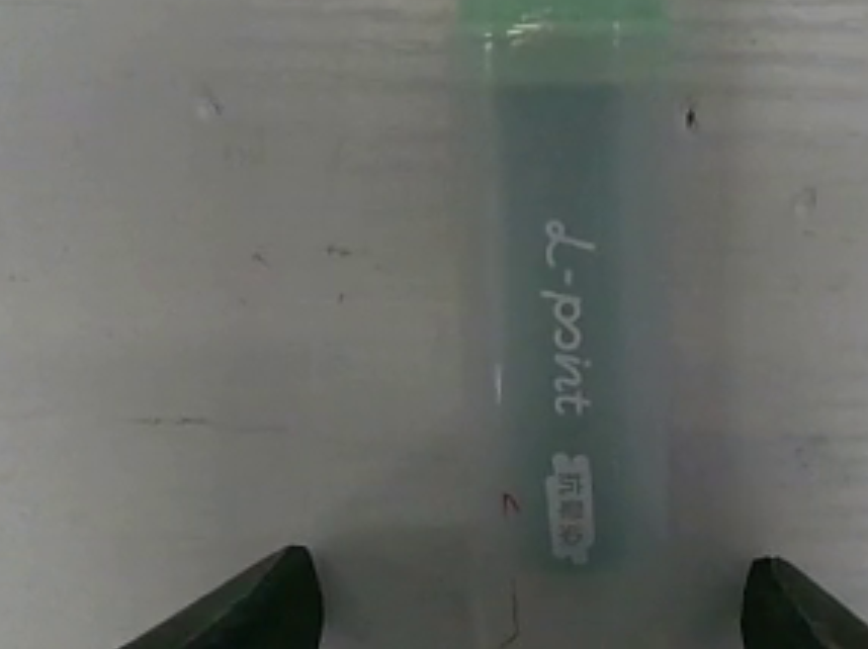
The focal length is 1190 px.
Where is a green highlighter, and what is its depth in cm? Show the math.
Location: (566, 125)
Edges: (474, 233), (666, 233)
Size in pixels = 666 - 474 = 192 px
True size: about 2.1 cm
Distance from the camera = focal length * true size / size in pixels = 1190 * 2.1 / 192 = 13.0 cm
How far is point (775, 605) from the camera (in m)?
0.128
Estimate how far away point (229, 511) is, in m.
0.148
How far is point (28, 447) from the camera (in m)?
0.146
